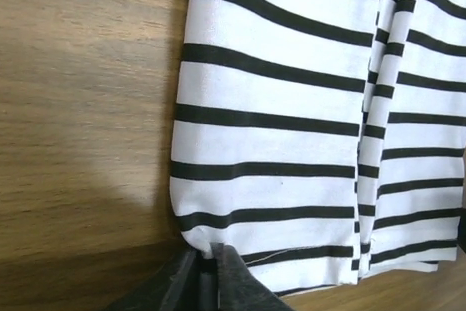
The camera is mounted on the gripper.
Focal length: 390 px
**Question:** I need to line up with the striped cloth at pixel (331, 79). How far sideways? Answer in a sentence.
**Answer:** To be in line with the striped cloth at pixel (331, 79), the fingertips should slide 5.0 cm to the right.

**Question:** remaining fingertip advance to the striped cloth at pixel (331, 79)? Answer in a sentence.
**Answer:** The forward distance from the fingertips along the tool axis to the striped cloth at pixel (331, 79) is 5.8 cm.

